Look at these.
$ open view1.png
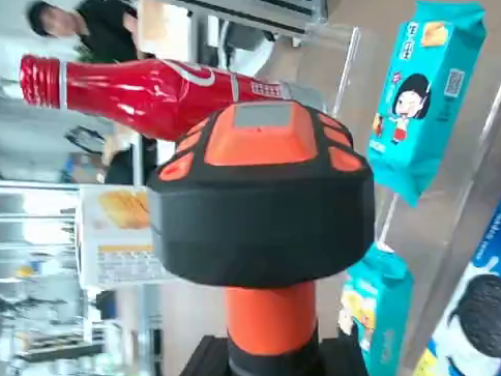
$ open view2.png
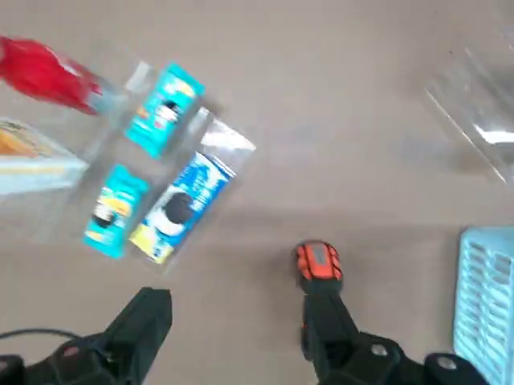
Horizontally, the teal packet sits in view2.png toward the left.
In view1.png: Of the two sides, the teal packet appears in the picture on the right.
